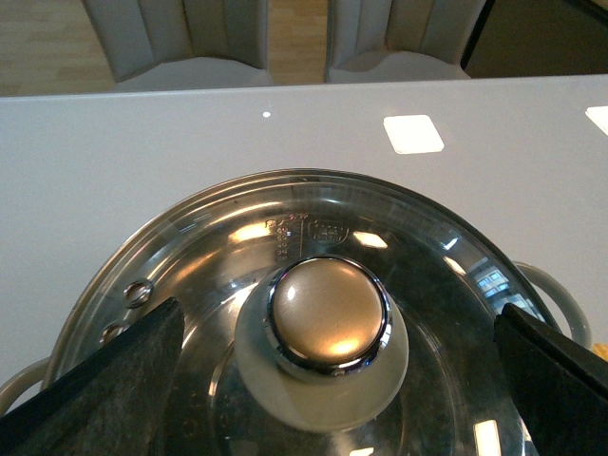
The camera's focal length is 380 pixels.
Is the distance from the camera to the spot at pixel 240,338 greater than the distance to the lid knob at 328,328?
Yes.

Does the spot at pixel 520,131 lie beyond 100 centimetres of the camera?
No.

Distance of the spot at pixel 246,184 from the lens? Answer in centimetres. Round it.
23 centimetres.

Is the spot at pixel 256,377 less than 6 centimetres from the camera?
No.

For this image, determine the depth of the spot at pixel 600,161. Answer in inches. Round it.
20 inches.

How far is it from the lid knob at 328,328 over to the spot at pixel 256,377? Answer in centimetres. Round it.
4 centimetres.

